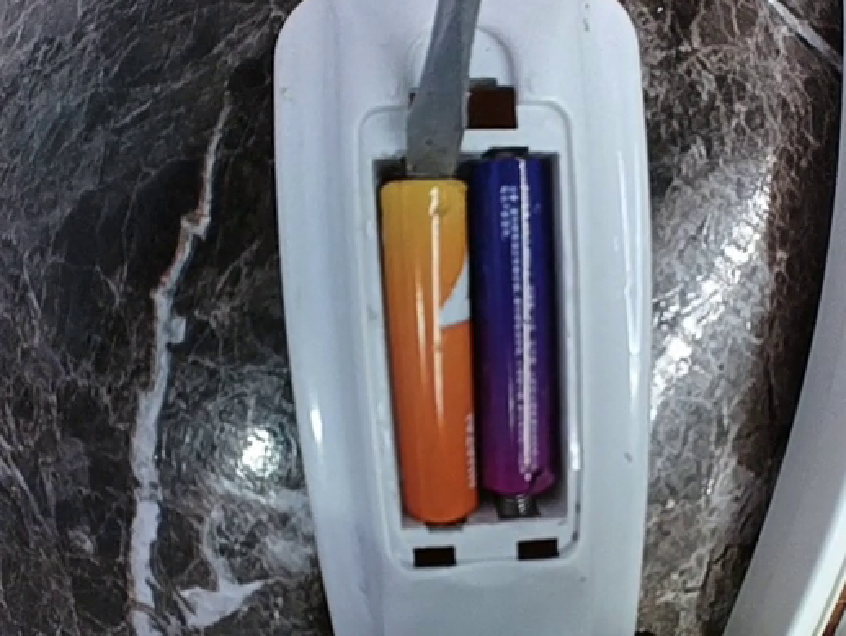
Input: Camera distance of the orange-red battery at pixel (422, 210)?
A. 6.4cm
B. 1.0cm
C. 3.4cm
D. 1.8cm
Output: A. 6.4cm
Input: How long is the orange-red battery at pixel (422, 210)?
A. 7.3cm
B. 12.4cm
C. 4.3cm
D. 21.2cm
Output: C. 4.3cm
